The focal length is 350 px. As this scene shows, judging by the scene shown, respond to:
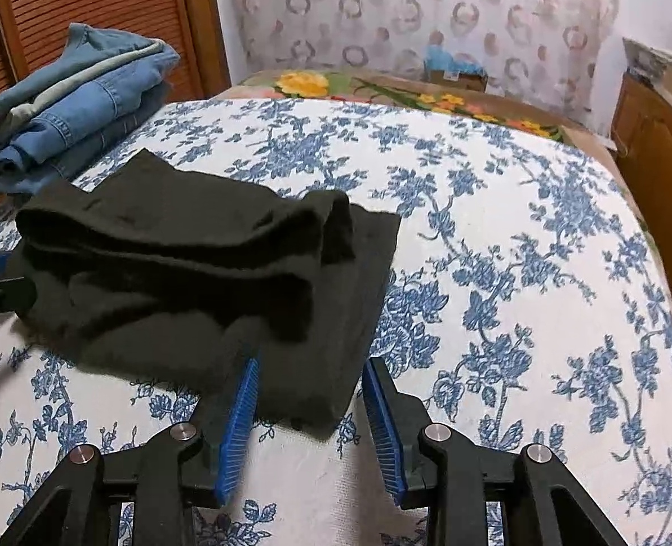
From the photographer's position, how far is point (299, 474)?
114 mm

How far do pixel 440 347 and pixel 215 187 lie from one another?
0.159 m

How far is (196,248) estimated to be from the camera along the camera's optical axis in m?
0.135

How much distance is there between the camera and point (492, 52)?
1.461 m

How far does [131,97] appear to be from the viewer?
311 mm

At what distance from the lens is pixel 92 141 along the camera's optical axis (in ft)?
0.949

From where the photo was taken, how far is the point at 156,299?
14.8cm

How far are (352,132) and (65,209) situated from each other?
0.784ft

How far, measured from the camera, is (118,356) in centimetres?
13.8

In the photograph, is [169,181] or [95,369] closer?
[95,369]

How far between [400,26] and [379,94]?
2.805ft

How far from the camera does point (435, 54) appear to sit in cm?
155.8

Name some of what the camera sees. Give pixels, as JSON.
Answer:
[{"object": "wooden shuttered wardrobe", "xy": [31, 7]}]

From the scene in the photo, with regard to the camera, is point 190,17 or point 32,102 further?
point 190,17

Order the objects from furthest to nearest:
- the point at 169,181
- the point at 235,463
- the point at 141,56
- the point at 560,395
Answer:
the point at 141,56
the point at 169,181
the point at 560,395
the point at 235,463

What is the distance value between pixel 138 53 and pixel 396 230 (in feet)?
1.246

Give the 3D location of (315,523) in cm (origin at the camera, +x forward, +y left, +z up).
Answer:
(10.1, 0.6, -8.7)

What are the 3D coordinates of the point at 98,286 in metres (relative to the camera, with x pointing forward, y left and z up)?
(0.147, 0.118, -0.006)
